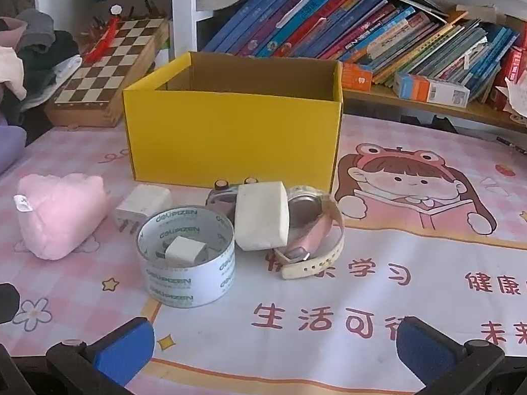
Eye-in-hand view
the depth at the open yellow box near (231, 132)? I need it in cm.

approx. 39 cm

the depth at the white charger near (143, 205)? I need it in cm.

approx. 36 cm

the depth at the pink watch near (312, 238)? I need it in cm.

approx. 33 cm

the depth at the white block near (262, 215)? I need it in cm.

approx. 31 cm

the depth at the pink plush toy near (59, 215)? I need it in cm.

approx. 30 cm

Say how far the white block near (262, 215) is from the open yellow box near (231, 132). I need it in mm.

approx. 121 mm

